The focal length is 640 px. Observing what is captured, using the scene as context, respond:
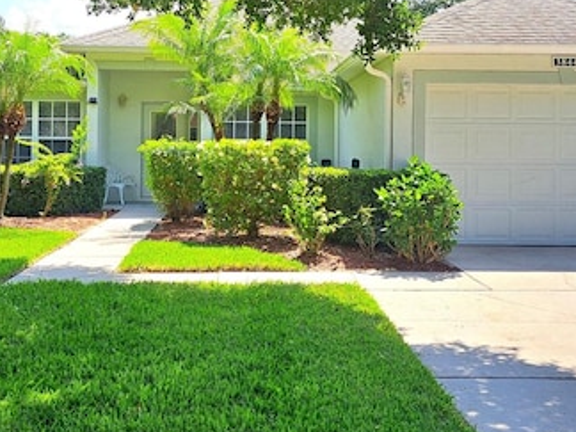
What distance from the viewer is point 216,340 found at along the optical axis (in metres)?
4.98

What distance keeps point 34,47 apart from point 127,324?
271 inches

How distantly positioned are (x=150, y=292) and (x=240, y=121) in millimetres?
9523

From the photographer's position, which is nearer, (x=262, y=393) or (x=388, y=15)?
(x=262, y=393)

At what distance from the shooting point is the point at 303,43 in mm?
11134

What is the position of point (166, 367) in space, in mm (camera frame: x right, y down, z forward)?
(-808, 985, 4357)

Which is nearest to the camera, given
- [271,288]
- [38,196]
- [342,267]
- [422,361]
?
[422,361]

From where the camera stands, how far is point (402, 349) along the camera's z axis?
498cm

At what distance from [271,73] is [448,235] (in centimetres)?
462

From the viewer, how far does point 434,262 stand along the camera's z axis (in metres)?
8.55

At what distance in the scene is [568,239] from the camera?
403 inches

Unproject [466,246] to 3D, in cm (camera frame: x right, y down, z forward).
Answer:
(278, 44, 1009)

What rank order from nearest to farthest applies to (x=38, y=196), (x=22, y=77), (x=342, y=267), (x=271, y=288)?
1. (x=271, y=288)
2. (x=342, y=267)
3. (x=22, y=77)
4. (x=38, y=196)

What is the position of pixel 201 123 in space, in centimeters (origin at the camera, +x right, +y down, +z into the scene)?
(-206, -223, 1506)

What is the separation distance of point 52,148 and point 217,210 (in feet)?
25.6

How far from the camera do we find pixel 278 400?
12.6 feet

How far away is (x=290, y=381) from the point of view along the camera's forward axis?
13.7 feet

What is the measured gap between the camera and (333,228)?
8.55 m

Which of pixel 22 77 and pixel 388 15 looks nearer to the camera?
pixel 388 15

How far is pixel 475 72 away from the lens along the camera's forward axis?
9.54m

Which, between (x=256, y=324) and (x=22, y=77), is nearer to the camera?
(x=256, y=324)

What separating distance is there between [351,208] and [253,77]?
3539 millimetres

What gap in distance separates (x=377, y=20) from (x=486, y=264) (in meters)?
3.54
